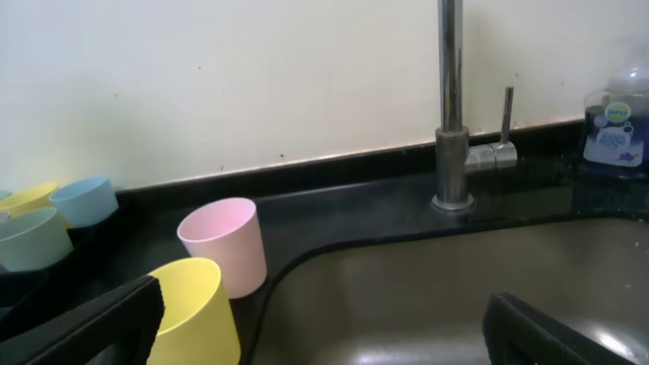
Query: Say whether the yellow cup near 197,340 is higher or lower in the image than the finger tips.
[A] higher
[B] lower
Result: B
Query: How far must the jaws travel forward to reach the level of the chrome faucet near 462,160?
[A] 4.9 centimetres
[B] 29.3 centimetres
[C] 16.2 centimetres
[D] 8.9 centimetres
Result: B
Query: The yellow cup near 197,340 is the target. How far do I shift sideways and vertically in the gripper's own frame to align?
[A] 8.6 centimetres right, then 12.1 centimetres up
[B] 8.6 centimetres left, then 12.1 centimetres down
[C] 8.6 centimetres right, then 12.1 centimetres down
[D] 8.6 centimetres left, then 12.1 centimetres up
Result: B
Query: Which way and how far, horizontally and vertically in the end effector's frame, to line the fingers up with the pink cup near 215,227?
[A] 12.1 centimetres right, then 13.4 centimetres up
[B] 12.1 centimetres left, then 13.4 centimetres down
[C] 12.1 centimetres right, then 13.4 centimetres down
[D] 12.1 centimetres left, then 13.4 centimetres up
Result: B
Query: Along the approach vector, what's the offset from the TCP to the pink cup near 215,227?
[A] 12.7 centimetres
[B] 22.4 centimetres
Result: B
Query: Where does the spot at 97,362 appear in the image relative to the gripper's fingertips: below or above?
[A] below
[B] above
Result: A
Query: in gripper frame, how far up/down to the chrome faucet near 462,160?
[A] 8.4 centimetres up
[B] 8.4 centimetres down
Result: B
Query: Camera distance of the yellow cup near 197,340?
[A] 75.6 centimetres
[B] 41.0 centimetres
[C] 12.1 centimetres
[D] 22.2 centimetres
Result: D
